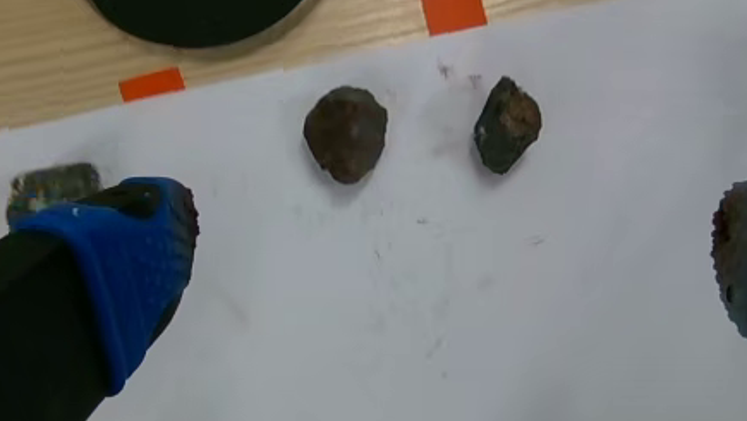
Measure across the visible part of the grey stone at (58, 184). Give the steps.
Physical size ~ 2.7 cm
Edge pixels: (8, 203), (96, 170)
Size in pixels = sqrt((96 - 8)**2 + (203 - 170)**2) = 94 px
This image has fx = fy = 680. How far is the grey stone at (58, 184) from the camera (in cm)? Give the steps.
Depth = focal length * physical size / size in pixels = 680 * 2.7 / 94 = 19.5 cm
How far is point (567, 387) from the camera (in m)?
0.215
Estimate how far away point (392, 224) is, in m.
0.217
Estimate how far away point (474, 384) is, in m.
0.213
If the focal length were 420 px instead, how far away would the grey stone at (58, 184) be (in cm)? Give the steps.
Depth = focal length * physical size / size in pixels = 420 * 2.7 / 94 = 12.1 cm
